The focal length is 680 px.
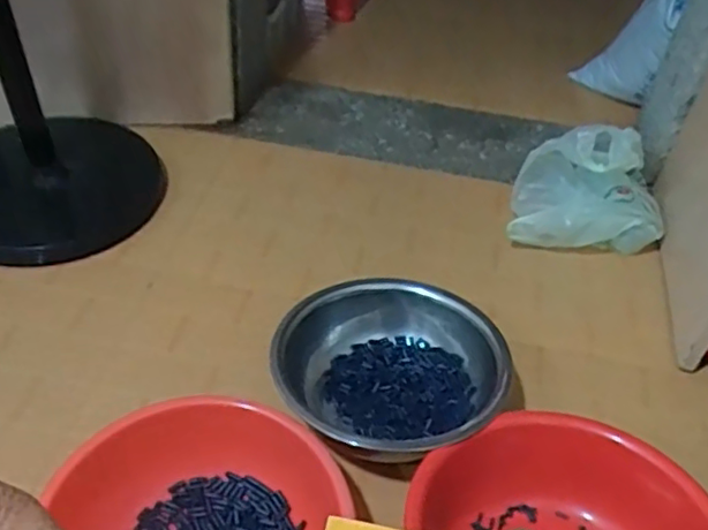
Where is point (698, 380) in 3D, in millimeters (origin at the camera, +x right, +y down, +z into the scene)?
(553, 186, 1095)

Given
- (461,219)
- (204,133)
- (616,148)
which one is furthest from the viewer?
(204,133)

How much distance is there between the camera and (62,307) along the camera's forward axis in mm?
1094

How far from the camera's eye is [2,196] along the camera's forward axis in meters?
1.181

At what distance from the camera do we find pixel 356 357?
1.053m

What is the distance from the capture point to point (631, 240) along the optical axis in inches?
50.26

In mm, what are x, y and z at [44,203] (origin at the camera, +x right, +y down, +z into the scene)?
(-532, -106, 1171)

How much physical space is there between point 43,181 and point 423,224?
0.696m

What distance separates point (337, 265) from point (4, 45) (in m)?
0.649

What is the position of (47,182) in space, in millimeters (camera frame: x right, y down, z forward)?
(-536, -144, 1193)

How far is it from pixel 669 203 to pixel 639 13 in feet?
1.604

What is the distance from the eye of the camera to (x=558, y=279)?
1293 millimetres

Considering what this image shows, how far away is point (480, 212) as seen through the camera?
134.0 centimetres

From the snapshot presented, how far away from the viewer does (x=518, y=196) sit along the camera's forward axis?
53.23 inches

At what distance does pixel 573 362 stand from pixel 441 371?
241 millimetres

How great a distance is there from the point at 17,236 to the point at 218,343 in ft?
1.346

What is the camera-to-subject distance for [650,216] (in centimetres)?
124.4

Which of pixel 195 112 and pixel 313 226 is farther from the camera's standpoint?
pixel 195 112

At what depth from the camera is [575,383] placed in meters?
1.107

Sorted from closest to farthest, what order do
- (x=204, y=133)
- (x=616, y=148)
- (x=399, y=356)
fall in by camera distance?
1. (x=399, y=356)
2. (x=616, y=148)
3. (x=204, y=133)

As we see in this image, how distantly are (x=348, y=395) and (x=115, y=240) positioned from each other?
19.84 inches

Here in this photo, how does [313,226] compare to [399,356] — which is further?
[313,226]

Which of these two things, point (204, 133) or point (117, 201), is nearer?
point (117, 201)
